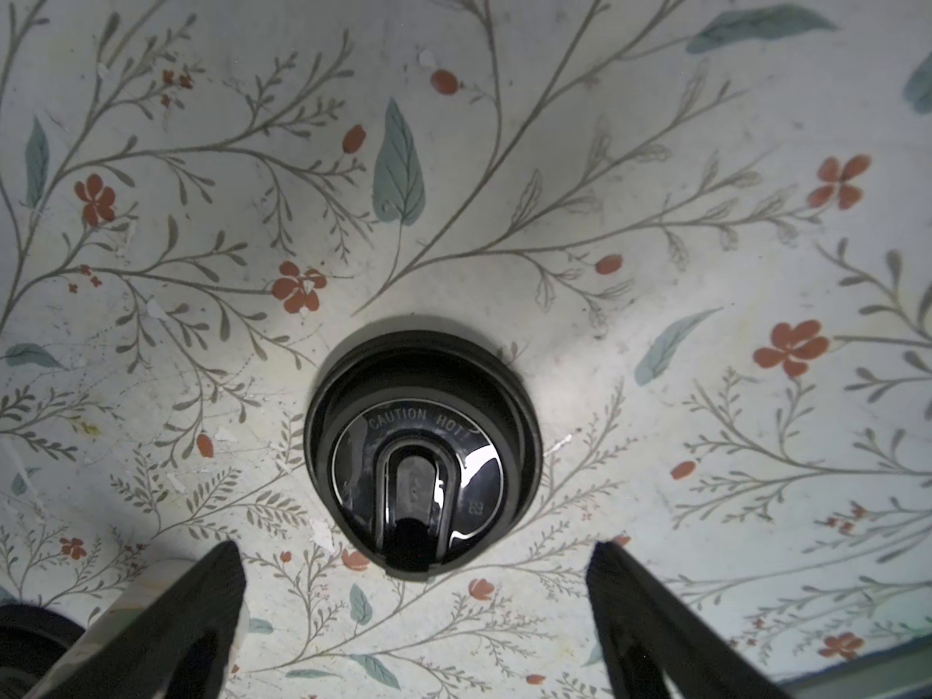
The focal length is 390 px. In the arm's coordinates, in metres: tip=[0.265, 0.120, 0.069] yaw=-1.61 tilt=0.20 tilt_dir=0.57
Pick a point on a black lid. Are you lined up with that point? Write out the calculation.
Black lid: at (420, 453)
Going straight down, the gripper lands at: (439, 465)
Offset right in the image ≈ -0.006 m
Offset up in the image ≈ 0.004 m
Image right, in the arm's axes = (cos(yaw), sin(yaw)) = (cos(-1.61), sin(-1.61)) = (-0.039, -0.999)
Image up, in the arm's axes = (-sin(yaw), cos(yaw)) = (0.999, -0.039)
Move = offset right · image right + offset up · image up = -0.006 · (-0.039, -0.999) + 0.004 · (0.999, -0.039) = (0.004, 0.006) m
New position = tip + move = (0.265, 0.120) + (0.004, 0.006) = (0.269, 0.126) m
Length of the move = √(0.004² + 0.006²) = 0.007 m
Lined up (within 0.02 m)? 0.007 < 0.02, so yes
